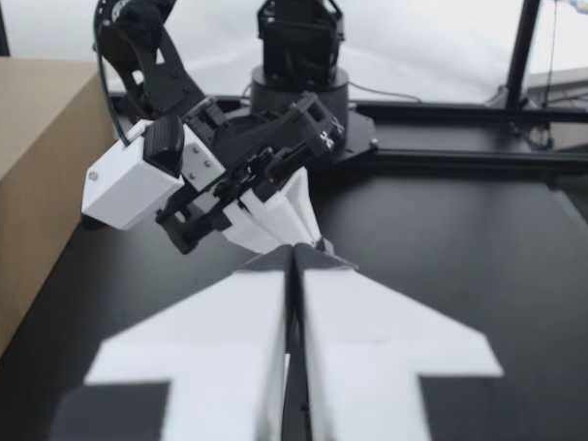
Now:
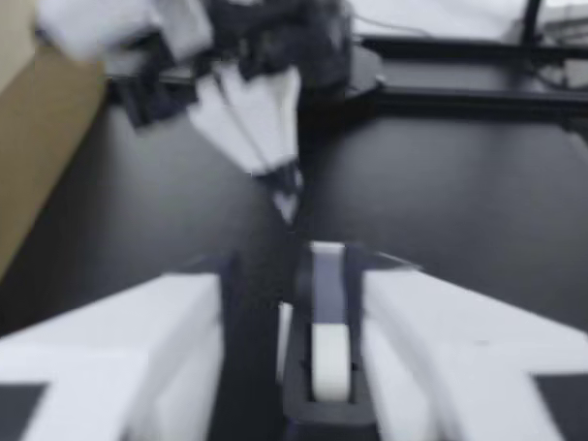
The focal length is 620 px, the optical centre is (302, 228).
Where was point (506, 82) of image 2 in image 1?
[493, 143]
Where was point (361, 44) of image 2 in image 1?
[356, 110]
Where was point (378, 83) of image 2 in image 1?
[372, 146]
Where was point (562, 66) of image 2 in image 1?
[547, 128]
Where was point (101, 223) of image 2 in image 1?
[111, 279]
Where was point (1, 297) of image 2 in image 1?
[16, 350]
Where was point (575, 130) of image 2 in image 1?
[560, 187]
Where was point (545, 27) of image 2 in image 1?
[529, 92]
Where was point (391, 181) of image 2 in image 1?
[387, 237]
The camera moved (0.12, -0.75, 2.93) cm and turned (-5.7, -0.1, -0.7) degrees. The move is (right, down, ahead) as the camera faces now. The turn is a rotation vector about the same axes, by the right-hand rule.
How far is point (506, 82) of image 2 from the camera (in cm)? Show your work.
In image 1: (493, 143)
Lens distortion: small
Without the rotation = (493, 143) rotated by (5.7, 0.1, 0.7) degrees = (499, 81)
Disparity in x = 499 - 506 = -7 px, too small to triangulate
Estimated depth ≈ 77.9 cm
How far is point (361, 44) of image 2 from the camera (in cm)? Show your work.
In image 1: (356, 110)
Lens distortion: small
Without the rotation = (356, 110) rotated by (5.7, 0.1, 0.7) degrees = (360, 45)
Disparity in x = 360 - 361 = -1 px, too small to triangulate
Estimated depth ≈ 84.4 cm
